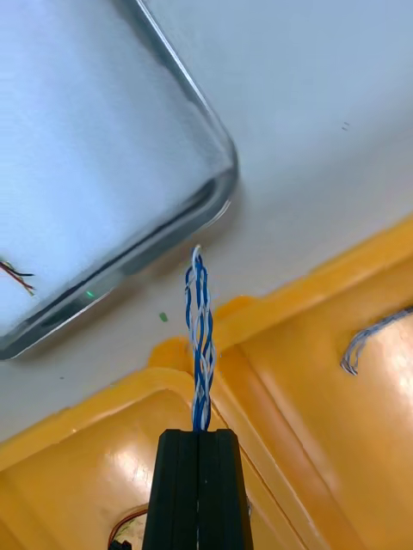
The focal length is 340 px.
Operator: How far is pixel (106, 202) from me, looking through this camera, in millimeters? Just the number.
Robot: 252
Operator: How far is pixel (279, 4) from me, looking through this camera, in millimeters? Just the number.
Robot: 217
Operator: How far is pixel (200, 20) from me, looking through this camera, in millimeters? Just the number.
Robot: 224
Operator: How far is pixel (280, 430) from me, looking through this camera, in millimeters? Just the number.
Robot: 271
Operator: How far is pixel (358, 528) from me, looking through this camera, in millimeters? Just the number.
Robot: 293
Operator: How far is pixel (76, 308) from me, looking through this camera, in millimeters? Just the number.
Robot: 243
